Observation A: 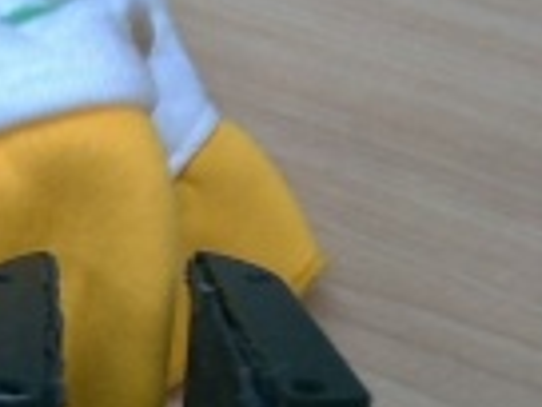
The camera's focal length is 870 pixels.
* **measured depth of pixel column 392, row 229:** 17.5 cm
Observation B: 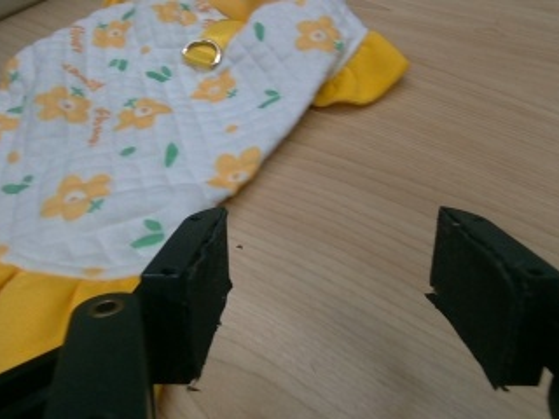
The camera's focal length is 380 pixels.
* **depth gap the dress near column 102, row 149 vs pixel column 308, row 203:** 3.1 cm
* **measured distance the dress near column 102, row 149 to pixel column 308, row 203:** 11.7 cm
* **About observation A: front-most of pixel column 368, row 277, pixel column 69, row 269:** Pixel column 69, row 269
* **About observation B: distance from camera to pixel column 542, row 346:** 6.5 cm
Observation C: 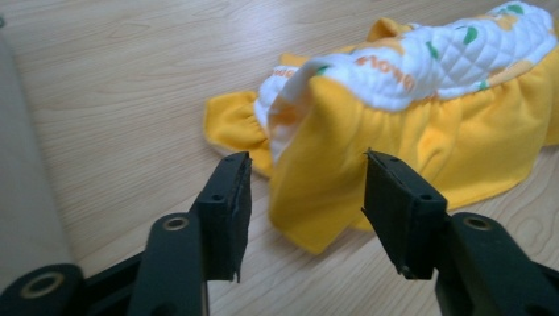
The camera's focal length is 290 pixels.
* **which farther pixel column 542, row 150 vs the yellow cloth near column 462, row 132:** Pixel column 542, row 150
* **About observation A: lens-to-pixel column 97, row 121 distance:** 9.2 cm
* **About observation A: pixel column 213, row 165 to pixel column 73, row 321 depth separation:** 6.4 cm
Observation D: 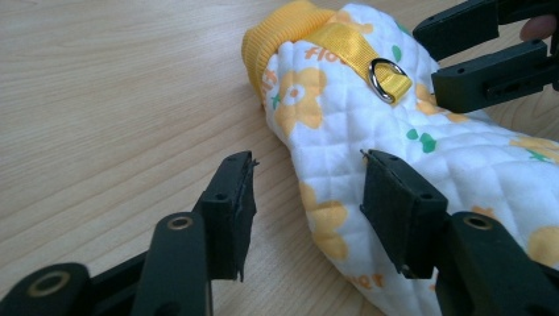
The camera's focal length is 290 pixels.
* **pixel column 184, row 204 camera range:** 14.0 cm
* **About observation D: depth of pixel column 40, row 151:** 14.3 cm
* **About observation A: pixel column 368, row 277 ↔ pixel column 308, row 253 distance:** 1.2 cm
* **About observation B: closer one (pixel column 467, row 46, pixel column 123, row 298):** Pixel column 123, row 298
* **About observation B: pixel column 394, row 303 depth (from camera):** 14.3 cm
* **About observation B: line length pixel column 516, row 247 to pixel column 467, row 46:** 22.0 cm
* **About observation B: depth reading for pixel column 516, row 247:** 7.3 cm
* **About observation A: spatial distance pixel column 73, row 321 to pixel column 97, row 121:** 2.2 cm
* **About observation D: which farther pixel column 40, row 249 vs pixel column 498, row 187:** Pixel column 40, row 249
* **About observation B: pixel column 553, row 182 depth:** 17.0 cm
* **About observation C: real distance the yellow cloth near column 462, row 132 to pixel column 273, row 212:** 11.6 cm
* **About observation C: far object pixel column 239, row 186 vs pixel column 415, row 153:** Pixel column 415, row 153
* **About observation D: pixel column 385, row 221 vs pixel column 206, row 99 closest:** Pixel column 385, row 221
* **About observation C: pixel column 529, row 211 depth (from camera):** 18.2 cm
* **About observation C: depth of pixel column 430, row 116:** 14.9 cm
